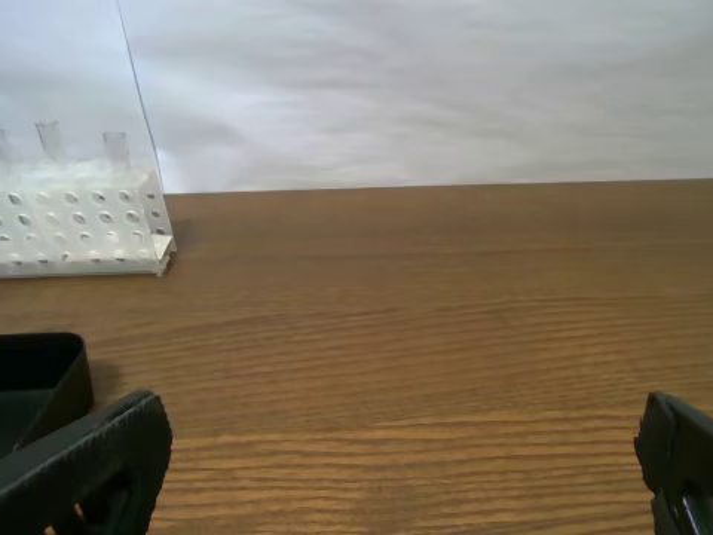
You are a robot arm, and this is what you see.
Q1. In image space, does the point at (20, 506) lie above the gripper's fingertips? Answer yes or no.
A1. No.

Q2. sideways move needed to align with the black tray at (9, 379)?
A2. 270 mm left.

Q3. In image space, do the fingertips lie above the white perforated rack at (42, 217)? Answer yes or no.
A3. No.

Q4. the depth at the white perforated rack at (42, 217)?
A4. 412 mm.

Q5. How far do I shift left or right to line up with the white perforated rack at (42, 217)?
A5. 329 mm left.

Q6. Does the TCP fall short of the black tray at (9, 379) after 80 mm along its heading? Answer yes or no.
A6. Yes.

